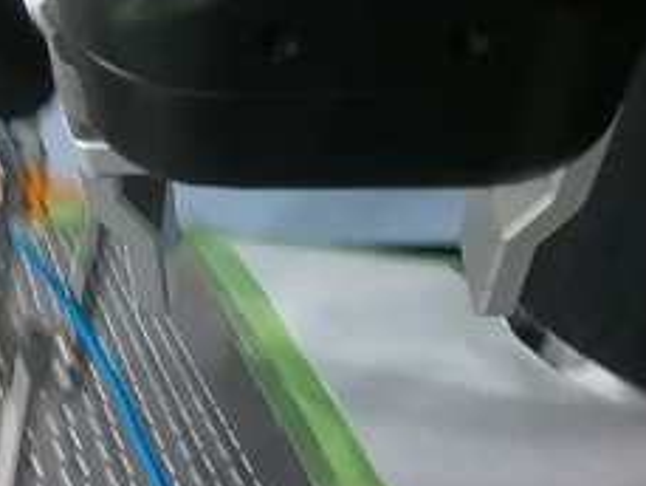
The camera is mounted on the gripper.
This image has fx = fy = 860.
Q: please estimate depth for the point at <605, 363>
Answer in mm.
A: 730 millimeters
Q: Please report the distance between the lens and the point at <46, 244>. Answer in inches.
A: 23.4 inches
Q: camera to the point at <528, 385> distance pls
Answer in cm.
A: 65.5 centimeters
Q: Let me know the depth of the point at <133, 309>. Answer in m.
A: 0.538 meters
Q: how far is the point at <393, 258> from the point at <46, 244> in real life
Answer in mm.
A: 342 millimeters
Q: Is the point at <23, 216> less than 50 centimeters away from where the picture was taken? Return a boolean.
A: true
